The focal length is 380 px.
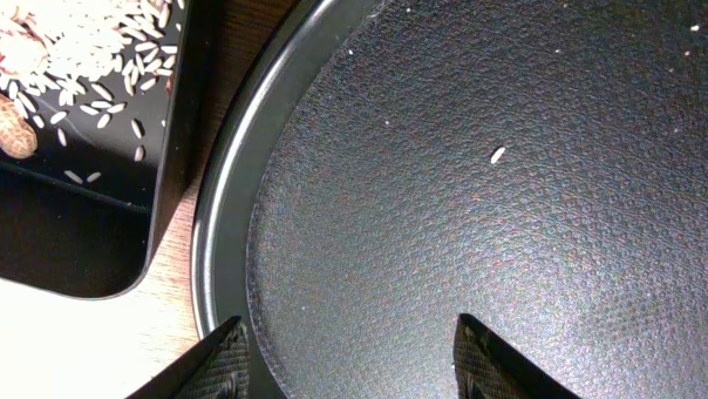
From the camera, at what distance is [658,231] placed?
146mm

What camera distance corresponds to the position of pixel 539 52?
11.7cm

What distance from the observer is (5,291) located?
178 mm

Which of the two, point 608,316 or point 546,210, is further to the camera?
point 608,316

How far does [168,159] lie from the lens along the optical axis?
100 mm

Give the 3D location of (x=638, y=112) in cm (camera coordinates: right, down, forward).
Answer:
(9.4, -2.9, 12.4)

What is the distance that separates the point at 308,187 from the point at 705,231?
15.3cm

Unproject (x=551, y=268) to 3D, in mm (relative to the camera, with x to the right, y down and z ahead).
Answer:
(81, 28, 156)

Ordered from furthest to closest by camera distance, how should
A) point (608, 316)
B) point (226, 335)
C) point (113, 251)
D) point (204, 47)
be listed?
1. point (608, 316)
2. point (113, 251)
3. point (204, 47)
4. point (226, 335)

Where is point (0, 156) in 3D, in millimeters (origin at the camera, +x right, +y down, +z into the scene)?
(-135, -16, 144)

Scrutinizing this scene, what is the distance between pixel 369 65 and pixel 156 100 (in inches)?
2.93

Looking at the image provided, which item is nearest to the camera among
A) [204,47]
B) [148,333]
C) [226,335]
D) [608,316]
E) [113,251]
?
[226,335]

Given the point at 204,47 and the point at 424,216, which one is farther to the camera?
the point at 424,216

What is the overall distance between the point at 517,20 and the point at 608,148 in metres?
0.06

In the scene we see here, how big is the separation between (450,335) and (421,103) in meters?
0.11

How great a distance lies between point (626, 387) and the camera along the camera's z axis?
0.615ft

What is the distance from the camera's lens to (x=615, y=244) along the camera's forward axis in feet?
0.49

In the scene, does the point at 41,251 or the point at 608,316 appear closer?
the point at 41,251

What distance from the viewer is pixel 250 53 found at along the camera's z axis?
12.3 centimetres

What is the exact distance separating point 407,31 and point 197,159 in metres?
0.09

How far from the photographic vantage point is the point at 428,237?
15.1cm

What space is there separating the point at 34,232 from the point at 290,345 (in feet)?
0.37

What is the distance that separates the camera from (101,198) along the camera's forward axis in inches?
5.88
